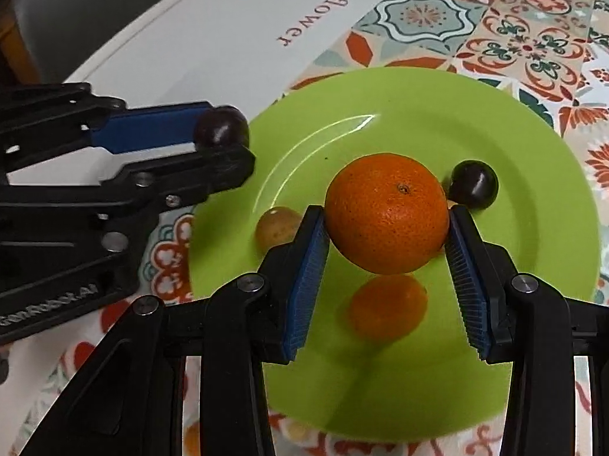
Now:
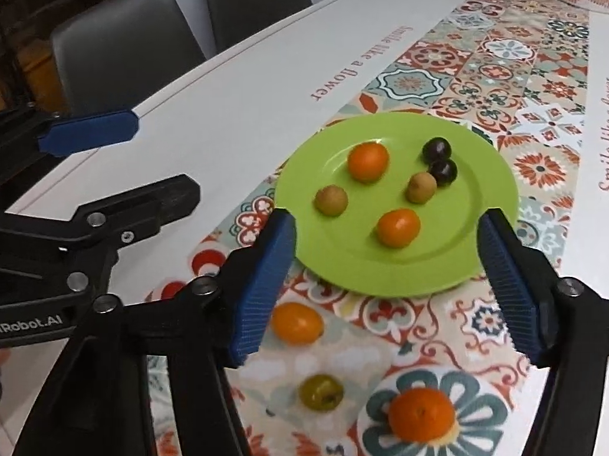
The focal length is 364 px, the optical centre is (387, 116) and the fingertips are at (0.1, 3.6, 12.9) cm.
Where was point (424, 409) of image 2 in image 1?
out of view
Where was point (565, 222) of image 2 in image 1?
out of view
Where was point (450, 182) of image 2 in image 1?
[485, 207]
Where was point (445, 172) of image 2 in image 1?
[478, 192]
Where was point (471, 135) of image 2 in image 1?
[520, 109]
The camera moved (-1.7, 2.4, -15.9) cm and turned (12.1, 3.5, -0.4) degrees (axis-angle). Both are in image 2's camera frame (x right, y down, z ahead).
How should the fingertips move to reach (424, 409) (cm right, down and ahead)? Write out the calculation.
Match in image 1: out of view, so can't triangulate
Depth: about 15.6 cm
Right of the camera: about 2.1 cm
Down from the camera: about 16.6 cm
Offset = (right, down, depth) - fingertips = (2.1, 16.6, 15.6) - (0.1, 3.6, 12.9) = (2.0, 13.0, 2.7) cm
Between the fingers? no
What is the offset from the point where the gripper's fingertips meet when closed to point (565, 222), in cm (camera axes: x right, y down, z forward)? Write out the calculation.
Match in image 1: out of view, so can't triangulate
Depth: about 30.1 cm
Right of the camera: about 16.7 cm
Down from the camera: about 10.0 cm
Offset = (right, down, depth) - fingertips = (16.7, 10.0, 30.1) - (0.1, 3.6, 12.9) = (16.6, 6.4, 17.2) cm
Between the fingers? no
